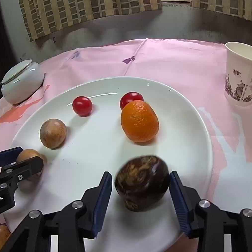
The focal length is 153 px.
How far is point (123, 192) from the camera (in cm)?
10.4
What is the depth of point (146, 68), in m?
0.279
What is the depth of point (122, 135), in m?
0.185
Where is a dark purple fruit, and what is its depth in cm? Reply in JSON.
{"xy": [142, 186], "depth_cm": 10.0}
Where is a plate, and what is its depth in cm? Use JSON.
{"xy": [99, 153], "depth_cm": 17.3}
